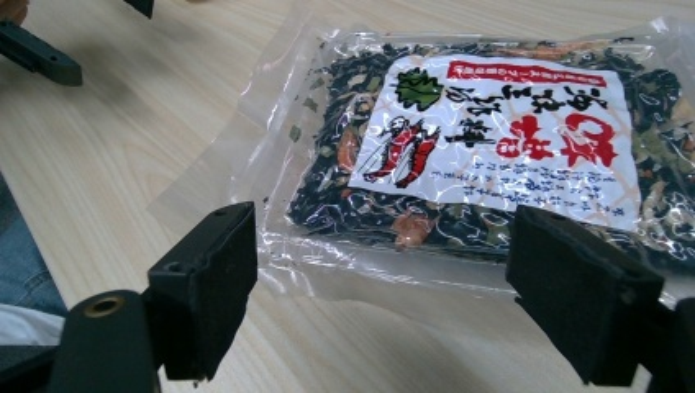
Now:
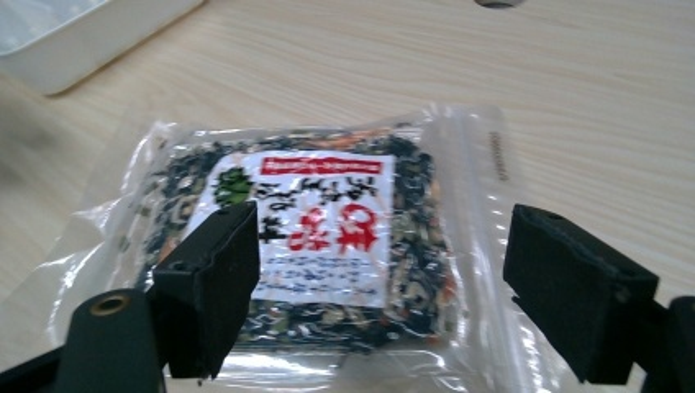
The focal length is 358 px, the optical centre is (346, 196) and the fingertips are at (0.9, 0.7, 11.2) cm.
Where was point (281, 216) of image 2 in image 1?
[484, 120]
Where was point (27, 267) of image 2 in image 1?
[188, 153]
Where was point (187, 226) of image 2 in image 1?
[368, 122]
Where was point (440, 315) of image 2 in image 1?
out of view
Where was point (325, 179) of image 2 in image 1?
[534, 87]
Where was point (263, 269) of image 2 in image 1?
[469, 173]
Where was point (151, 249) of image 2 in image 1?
[326, 142]
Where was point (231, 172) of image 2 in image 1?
[413, 73]
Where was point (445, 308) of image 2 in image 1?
out of view
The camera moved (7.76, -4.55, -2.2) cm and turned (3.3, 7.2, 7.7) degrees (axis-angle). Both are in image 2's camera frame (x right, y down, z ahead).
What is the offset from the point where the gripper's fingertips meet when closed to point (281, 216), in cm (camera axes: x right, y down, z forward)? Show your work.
Match in image 1: (484, 120)
Lens distortion: small
With the camera's turn undone = (484, 120) rotated by (-3.3, -7.2, -7.7) degrees = (424, 130)
Disparity in x = 424 - 281 = 143 px
Pixels from centre = 424 - 346 = 78 px
Depth = (focal length * move right - pixels from centre * move ahead) / disparity = (358 * 7.76 - 78 * (-2.2)) / 143 = (2778.08 - (-171.6)) / 143 = 2949.68 / 143 = 20.6 cm
Right of the camera = (x - centre x) * depth / focal length = (281 - 346) * 20.6 / 358 = -3.7 cm
Down from the camera = (y - centre y) * depth / focal length = (216 - 196) * 20.6 / 358 = 1.2 cm
Offset = (right, down, depth) - fingertips = (-3.7, 1.2, 20.6) - (0.9, 0.7, 11.2) = (-4.6, 0.5, 9.4) cm
Between the fingers? no
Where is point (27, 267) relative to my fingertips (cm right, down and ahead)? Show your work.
Match in image 1: (188, 153)
Lens distortion: small
With the camera's turn undone = (188, 153) rotated by (-3.3, -7.2, -7.7) degrees = (128, 198)
Disparity in x = 128 - 27 = 101 px
Pixels from centre = 128 - 346 = -218 px
Depth = (focal length * move right - pixels from centre * move ahead) / disparity = (358 * 7.76 - (-218) * (-2.2)) / 101 = (2778.08 - 479.6) / 101 = 2298.48 / 101 = 22.8 cm
Right of the camera ≈ -20.6 cm
Down from the camera ≈ 4.6 cm
Offset = (right, down, depth) - fingertips = (-20.6, 4.6, 22.8) - (0.9, 0.7, 11.2) = (-21.5, 3.9, 11.6) cm
Between the fingers? no
